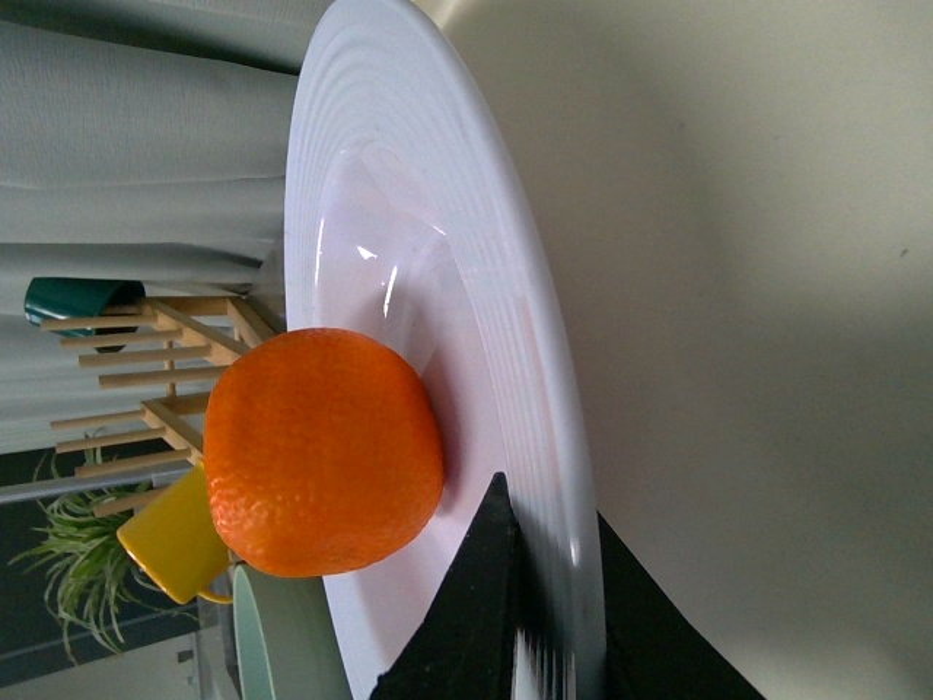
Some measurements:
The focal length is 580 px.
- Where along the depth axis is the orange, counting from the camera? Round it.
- 14 centimetres
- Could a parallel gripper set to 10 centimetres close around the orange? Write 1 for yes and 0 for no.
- 1
